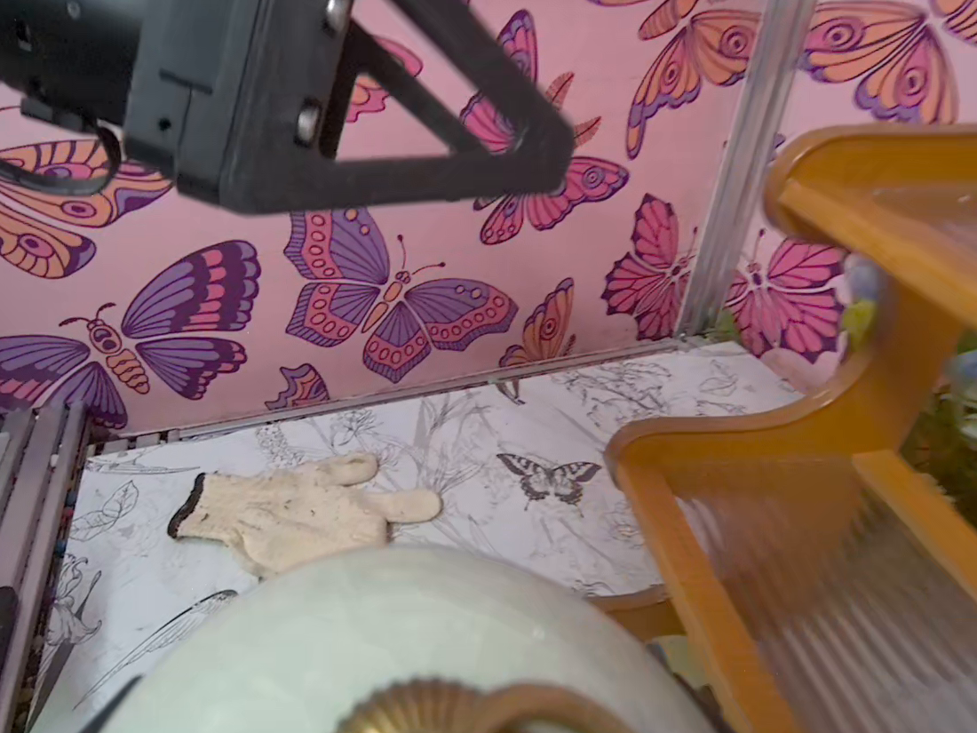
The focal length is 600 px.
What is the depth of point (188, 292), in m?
0.579
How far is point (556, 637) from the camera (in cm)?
6.9
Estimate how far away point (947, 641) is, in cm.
23.7
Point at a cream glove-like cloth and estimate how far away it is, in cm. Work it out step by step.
Position in the image: (289, 515)
Edge pixels: (168, 533), (440, 498)
Size in the image = √((440 − 168)² + (533 − 498)²) = 274 px
Real size ≈ 21.5 cm
Depth = focal length × real size ÷ size in the image = 600 × 21.5 ÷ 274 = 47.1 cm
